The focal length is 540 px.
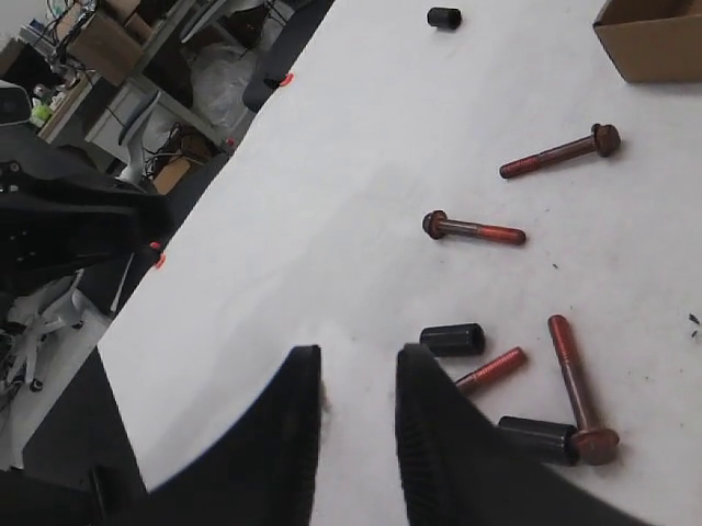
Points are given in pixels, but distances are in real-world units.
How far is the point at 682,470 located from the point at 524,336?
0.091m

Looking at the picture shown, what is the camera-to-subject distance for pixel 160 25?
1.875 m

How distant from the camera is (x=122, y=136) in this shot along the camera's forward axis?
1617 mm

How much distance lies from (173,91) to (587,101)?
6.770ft

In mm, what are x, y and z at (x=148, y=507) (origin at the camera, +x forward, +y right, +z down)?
(62, -24, 31)

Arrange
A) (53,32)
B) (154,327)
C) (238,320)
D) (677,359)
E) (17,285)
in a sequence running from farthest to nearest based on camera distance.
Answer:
(53,32), (154,327), (238,320), (17,285), (677,359)

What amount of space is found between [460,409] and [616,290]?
0.204 m

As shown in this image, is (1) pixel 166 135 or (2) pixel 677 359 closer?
(2) pixel 677 359

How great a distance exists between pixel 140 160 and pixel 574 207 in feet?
5.288

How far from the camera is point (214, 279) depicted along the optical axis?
539 millimetres

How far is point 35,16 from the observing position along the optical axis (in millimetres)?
2404

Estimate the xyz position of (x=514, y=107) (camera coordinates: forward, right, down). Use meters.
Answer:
(0.375, 0.109, -0.091)

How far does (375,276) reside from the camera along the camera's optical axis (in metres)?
0.382

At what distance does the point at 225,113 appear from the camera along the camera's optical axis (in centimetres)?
209.6

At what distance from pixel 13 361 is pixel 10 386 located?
146 mm

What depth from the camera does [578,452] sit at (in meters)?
0.228

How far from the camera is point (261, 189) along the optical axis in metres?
0.571

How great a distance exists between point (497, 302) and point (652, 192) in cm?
9.7

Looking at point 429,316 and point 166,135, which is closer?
point 429,316

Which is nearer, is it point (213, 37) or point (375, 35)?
point (375, 35)

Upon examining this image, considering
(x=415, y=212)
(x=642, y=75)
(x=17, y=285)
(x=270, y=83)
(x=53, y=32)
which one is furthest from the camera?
(x=53, y=32)

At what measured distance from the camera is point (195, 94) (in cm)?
215.2

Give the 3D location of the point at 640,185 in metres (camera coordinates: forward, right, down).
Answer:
(0.282, 0.147, -0.027)
